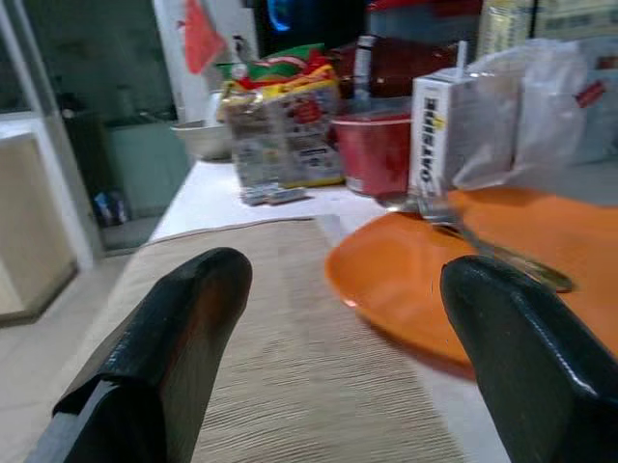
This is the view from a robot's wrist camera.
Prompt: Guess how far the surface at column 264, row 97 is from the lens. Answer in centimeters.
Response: 46.0 centimeters

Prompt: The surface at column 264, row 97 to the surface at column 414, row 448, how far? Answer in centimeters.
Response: 40.6 centimeters

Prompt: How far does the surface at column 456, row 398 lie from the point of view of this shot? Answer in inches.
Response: 6.6 inches

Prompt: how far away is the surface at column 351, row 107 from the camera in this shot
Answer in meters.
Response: 0.499 meters

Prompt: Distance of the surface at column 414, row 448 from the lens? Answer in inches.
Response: 5.8 inches

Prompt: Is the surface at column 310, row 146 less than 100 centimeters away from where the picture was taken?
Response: yes

